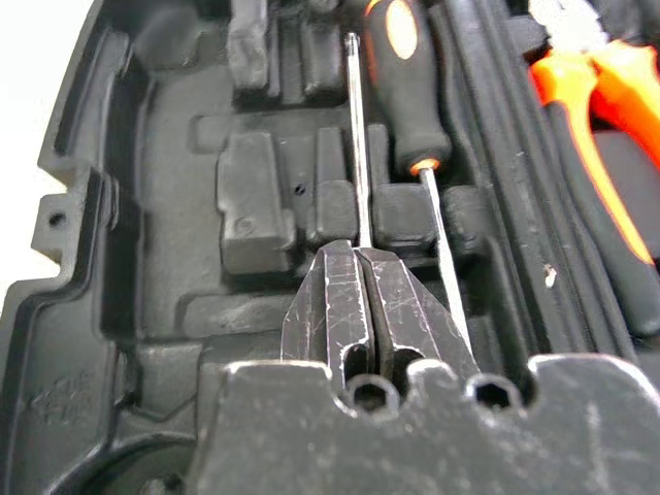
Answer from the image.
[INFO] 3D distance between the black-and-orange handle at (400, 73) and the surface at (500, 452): 130 mm.
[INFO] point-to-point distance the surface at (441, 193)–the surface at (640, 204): 62 mm.
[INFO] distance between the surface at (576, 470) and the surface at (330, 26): 165 mm.
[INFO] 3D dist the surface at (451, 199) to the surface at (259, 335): 70 mm.
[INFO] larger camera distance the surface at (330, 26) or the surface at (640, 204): The surface at (330, 26).
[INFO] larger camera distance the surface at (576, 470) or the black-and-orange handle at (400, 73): The black-and-orange handle at (400, 73).
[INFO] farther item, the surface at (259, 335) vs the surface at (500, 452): The surface at (259, 335).
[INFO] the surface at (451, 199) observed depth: 126 mm.
